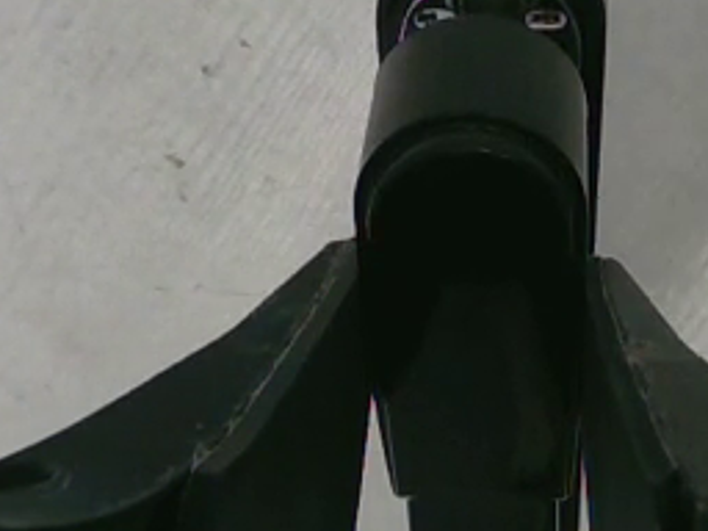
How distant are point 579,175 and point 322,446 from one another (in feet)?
0.146

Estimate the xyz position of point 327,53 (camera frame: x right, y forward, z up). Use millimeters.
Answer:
(-6, 258, 50)

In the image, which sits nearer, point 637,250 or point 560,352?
point 560,352

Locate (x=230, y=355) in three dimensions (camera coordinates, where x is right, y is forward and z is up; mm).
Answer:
(-11, 107, -8)

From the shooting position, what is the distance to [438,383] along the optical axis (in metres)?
0.143

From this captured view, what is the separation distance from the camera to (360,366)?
0.142 meters

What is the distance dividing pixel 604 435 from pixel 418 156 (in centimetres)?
3.9

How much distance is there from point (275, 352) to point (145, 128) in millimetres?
175

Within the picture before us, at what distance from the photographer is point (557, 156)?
0.417ft

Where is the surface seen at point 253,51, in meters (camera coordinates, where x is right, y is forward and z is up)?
(-0.024, 0.262, 0.051)

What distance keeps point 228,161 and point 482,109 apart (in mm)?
149

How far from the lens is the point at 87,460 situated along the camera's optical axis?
3.27 inches

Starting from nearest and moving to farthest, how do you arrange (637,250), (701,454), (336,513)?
(701,454), (336,513), (637,250)

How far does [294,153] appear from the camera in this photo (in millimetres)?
266

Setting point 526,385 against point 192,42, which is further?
point 192,42

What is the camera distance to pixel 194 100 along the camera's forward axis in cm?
26.7

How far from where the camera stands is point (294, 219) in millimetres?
271

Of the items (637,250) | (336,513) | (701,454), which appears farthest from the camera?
(637,250)

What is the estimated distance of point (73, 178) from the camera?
0.278 m

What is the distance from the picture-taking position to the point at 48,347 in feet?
0.957

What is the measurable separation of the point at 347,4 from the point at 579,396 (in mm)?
138

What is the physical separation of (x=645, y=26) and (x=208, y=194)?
4.45 inches

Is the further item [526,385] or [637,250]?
[637,250]
